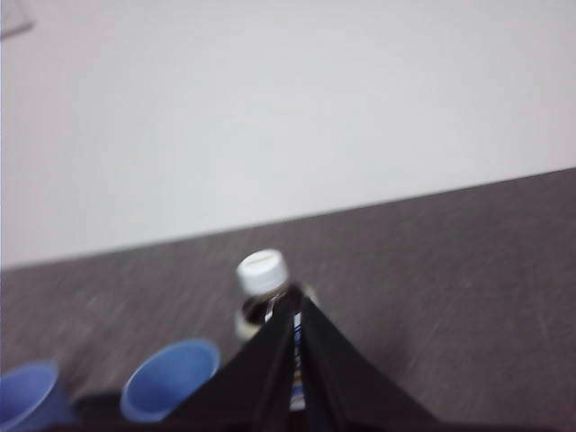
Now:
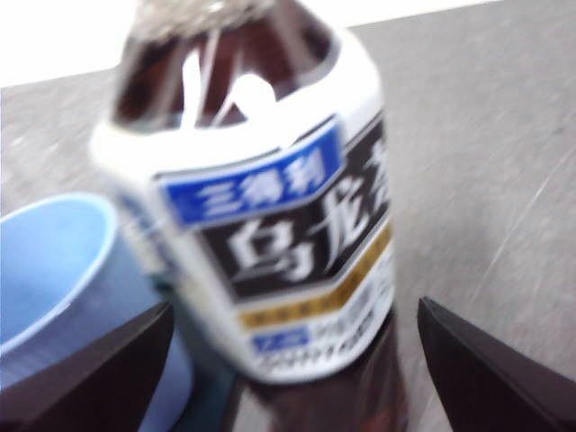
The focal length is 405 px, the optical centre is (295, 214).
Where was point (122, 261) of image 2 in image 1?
hidden
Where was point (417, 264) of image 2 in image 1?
hidden
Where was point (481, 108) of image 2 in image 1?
[405, 273]
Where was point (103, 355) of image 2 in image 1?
on the gripper
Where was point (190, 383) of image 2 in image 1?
out of view
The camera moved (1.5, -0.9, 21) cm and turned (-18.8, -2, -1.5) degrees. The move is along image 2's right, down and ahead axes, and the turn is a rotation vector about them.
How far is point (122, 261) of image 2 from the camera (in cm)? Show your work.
In image 1: hidden, so can't triangulate
Estimated depth ≈ 15.9 cm
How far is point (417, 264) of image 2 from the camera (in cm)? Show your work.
In image 1: hidden, so can't triangulate
Estimated depth ≈ 25.1 cm
